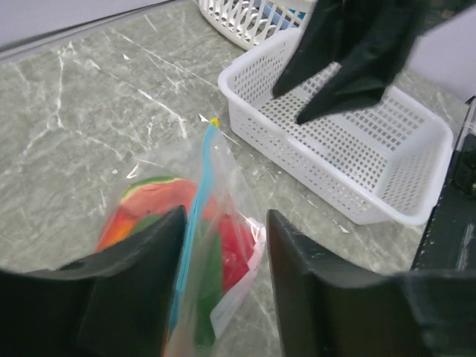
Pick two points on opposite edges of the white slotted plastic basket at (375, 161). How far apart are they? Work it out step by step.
Physical size ≈ 35.1 cm
Edge pixels: (237, 59), (438, 198)
Apparent size = √((438 − 237)² + (198 − 59)²) = 244 px
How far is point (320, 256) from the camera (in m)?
0.088
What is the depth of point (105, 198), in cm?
39.2
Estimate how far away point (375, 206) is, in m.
0.370
